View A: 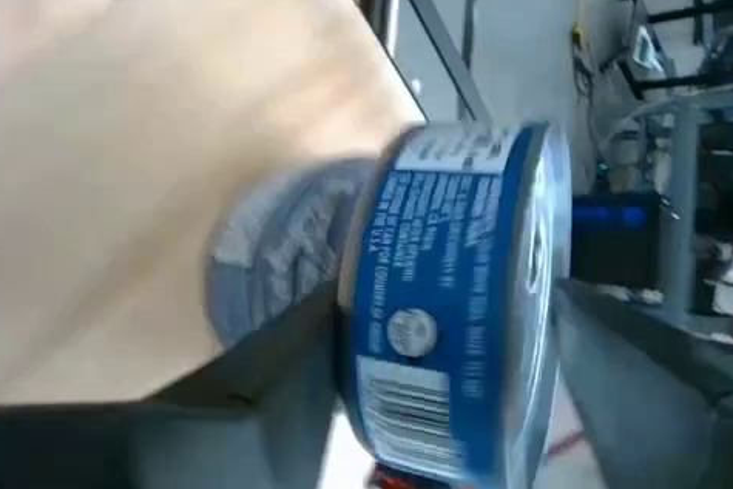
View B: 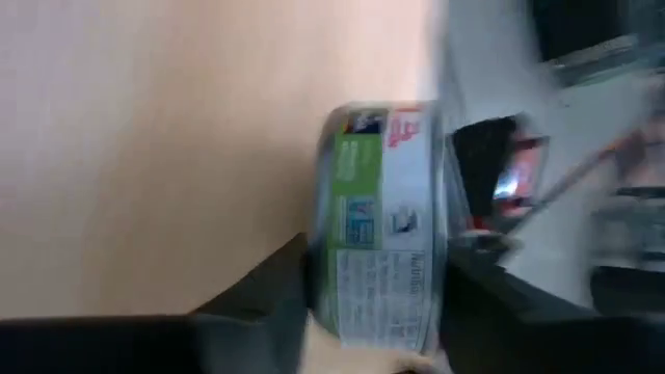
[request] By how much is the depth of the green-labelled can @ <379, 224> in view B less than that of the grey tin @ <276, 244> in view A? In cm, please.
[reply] 5.9 centimeters
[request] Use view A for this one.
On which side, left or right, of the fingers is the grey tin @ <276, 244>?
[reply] Left
